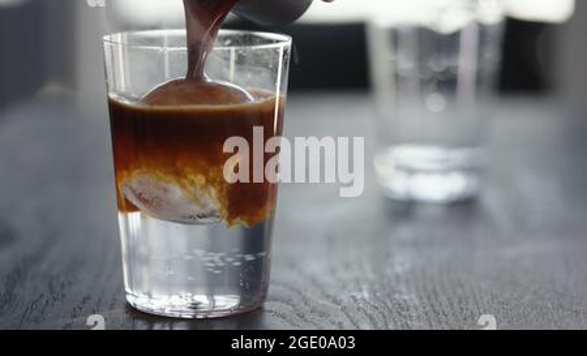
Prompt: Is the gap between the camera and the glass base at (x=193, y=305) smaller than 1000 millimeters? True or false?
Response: True.

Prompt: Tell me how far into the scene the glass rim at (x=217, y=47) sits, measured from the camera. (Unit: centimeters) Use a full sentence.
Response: The range from the camera to the glass rim at (x=217, y=47) is 73 centimeters.

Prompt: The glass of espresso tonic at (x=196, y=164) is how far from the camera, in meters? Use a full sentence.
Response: The estimated depth of the glass of espresso tonic at (x=196, y=164) from the camera is 0.72 meters.

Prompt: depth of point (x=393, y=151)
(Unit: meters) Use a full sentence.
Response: Point (x=393, y=151) has a depth from the camera of 1.03 meters.

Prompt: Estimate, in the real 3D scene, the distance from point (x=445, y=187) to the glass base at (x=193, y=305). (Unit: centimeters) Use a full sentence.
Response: As the crow flies, point (x=445, y=187) to the glass base at (x=193, y=305) is 32 centimeters.

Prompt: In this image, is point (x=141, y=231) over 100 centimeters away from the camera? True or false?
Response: False.

